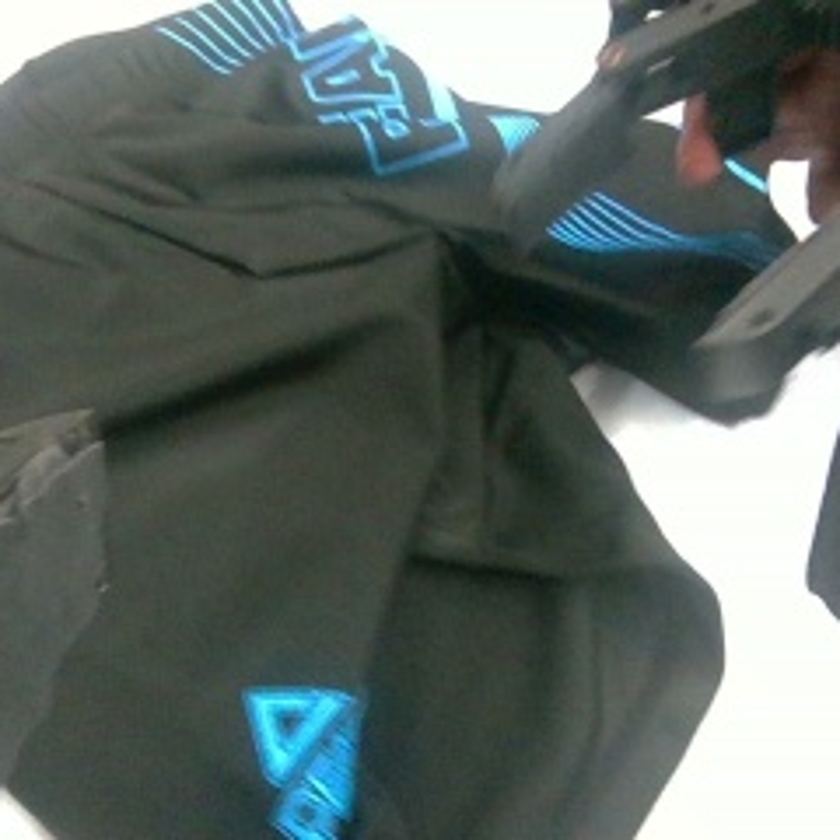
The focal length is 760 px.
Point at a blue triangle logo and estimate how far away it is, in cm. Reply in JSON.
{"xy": [302, 750], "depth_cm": 16.1}
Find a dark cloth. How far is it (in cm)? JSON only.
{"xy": [225, 351], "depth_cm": 23.2}
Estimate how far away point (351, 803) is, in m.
0.165
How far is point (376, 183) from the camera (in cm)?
30.9
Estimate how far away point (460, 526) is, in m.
0.213
